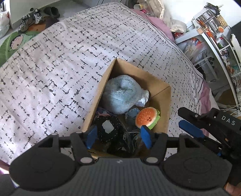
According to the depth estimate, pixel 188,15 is 0.66 metres from the camera.
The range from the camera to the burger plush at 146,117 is 0.24 metres.
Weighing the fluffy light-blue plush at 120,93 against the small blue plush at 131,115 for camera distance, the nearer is the fluffy light-blue plush.
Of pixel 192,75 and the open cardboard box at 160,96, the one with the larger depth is pixel 192,75.
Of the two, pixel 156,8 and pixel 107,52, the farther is pixel 156,8.
